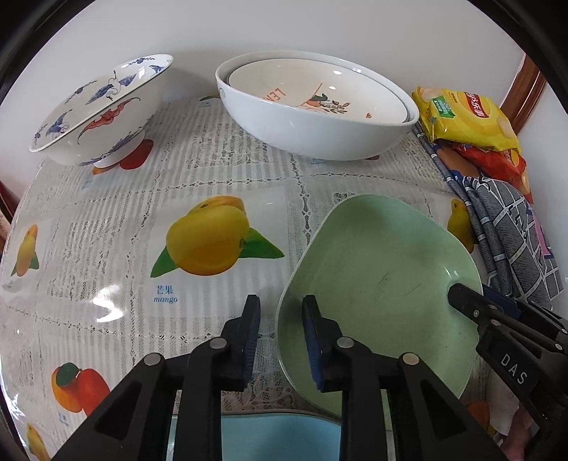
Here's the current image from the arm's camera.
Input: Depth of the green square plate at [383, 284] from the viewer in mm?
Output: The green square plate at [383, 284] sits 138 millimeters from the camera.
Input: How far apart, point to point, are the surface at [187, 173] and the green square plate at [383, 284] in mm?
Output: A string stretched from the surface at [187, 173] to the green square plate at [383, 284] would measure 180 millimeters.
Input: how far away is the fruit-print tablecloth at [107, 231] from the camera in this shot
Use mm.
Output: The distance between the lens and the fruit-print tablecloth at [107, 231] is 140 millimeters.
Input: Looking at this photo, what's the depth of the surface at [283, 193] in mm?
Output: Measured from the camera, the surface at [283, 193] is 162 millimeters away.
Input: which of the surface at [135, 288] and the surface at [303, 66] does the camera see from farther away
Output: Comparing the surface at [135, 288] with the surface at [303, 66], the object at greater depth is the surface at [303, 66].
Input: Relative to the camera, is the surface at [201, 277] farther off than the surface at [307, 225]? Reply YES or NO.
Output: NO
Input: I need to know if the surface at [187, 173] is closer than 130 millimeters to the camera. Reply YES or NO.
Output: NO
Input: I want to know how far the surface at [260, 138] is from the camera. Use mm.
Output: The surface at [260, 138] is at a depth of 161 millimeters.
